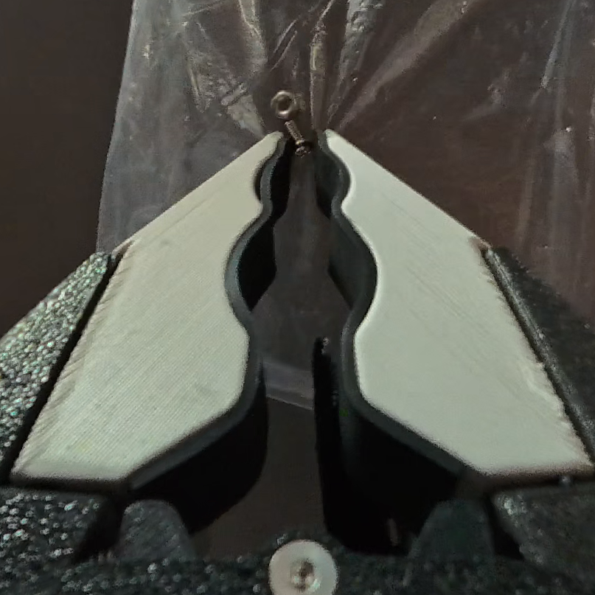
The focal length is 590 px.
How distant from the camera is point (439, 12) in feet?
0.475

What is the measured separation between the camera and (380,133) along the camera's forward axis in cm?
14.6

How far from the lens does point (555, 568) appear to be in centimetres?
6.0

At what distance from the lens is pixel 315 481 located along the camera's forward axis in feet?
0.493

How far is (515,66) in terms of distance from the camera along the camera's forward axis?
5.64 inches

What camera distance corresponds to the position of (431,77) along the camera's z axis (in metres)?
0.145

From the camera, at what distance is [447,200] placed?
14.5 cm

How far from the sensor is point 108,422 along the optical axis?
73 mm
